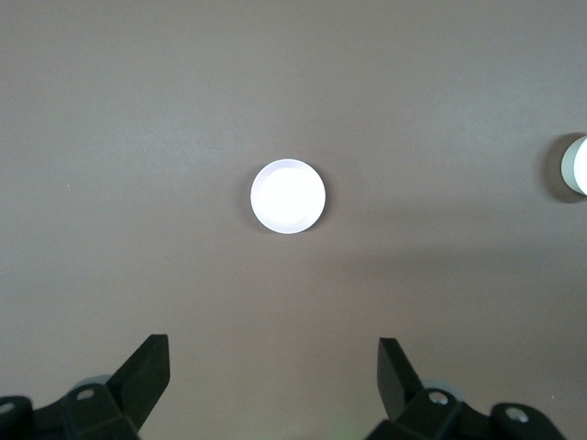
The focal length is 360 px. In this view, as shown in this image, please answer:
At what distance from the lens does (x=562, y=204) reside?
60.0 cm

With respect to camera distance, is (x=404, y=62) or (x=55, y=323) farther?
(x=55, y=323)

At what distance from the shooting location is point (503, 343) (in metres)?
0.627

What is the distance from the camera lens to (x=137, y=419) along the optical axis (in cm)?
12.0

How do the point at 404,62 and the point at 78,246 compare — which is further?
the point at 78,246

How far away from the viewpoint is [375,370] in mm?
639

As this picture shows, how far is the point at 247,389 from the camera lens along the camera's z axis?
65.2 cm

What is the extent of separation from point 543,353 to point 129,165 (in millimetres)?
796

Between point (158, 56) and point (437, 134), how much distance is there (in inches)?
18.94

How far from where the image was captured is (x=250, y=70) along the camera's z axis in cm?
58.3

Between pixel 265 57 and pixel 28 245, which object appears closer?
pixel 265 57

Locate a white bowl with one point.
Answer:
(579, 165)

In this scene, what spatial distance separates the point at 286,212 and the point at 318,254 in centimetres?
9.3

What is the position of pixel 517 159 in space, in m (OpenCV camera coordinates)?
(0.373, -0.109, 0.594)

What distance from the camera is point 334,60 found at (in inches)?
22.80

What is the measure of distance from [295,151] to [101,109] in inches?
13.17

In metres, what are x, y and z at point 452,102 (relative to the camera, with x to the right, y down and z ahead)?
(0.259, -0.202, 0.585)

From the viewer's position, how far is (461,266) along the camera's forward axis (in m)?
0.615
